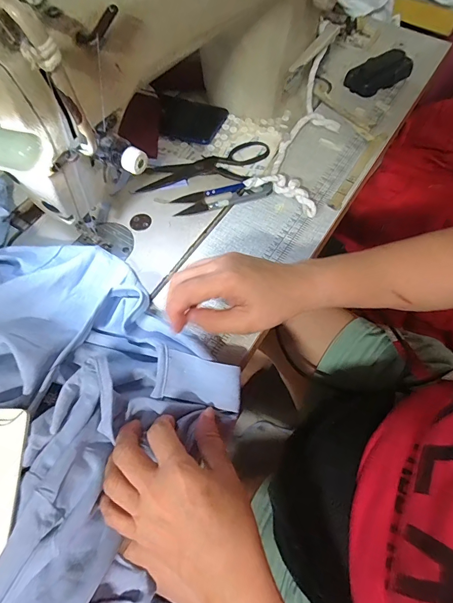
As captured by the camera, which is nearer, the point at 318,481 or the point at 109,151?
the point at 109,151

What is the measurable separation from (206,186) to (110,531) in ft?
1.178

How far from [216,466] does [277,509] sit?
0.604 feet

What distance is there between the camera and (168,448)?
262 mm

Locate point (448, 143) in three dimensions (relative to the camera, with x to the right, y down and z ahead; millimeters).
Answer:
(395, -282, 626)

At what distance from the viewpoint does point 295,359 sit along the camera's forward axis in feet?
1.807

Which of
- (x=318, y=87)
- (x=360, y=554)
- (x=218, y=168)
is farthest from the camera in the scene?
(x=318, y=87)

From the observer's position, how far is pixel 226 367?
1.039ft

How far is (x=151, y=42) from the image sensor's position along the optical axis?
0.277m

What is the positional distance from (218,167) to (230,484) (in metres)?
0.358

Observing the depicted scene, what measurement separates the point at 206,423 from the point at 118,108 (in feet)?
0.860

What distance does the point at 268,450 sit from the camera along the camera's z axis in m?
0.982

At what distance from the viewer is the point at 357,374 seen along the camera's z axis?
0.488 meters

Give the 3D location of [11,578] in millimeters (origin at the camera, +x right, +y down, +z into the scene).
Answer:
(-140, 182, 248)

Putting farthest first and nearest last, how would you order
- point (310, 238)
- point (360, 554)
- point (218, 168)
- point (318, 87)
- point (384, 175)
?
point (384, 175), point (318, 87), point (218, 168), point (310, 238), point (360, 554)

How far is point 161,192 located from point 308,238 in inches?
7.37

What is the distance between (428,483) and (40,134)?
36.6cm

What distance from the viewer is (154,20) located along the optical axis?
0.891ft

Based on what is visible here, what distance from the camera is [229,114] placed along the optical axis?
49.4 cm

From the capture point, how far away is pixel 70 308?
0.346 meters

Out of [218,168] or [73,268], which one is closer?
[73,268]

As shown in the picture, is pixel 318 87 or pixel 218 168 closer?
pixel 218 168

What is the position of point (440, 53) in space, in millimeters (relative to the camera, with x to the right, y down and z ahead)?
(359, -416, 589)
